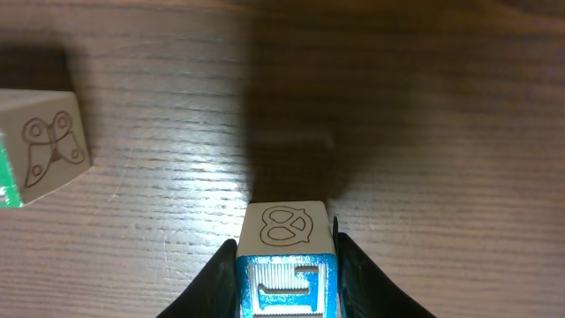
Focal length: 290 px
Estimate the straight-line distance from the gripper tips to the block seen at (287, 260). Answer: Looks like 0.6 inches.
